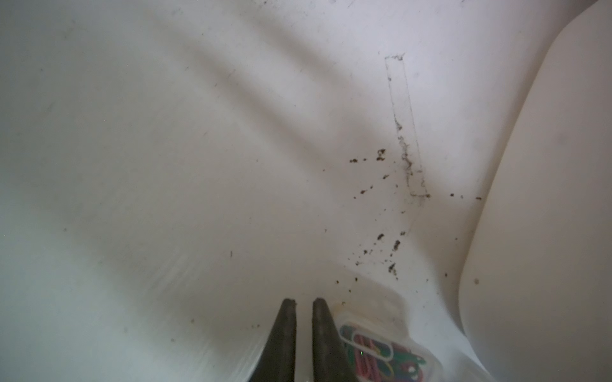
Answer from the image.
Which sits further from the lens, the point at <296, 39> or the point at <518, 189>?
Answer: point at <296, 39>
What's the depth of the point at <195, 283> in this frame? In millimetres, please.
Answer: 106
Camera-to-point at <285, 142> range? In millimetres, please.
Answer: 119
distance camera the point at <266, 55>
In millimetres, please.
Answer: 123
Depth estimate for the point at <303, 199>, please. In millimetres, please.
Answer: 117
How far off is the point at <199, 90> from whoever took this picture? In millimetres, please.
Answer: 116
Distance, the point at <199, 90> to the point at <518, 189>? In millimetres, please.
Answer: 170
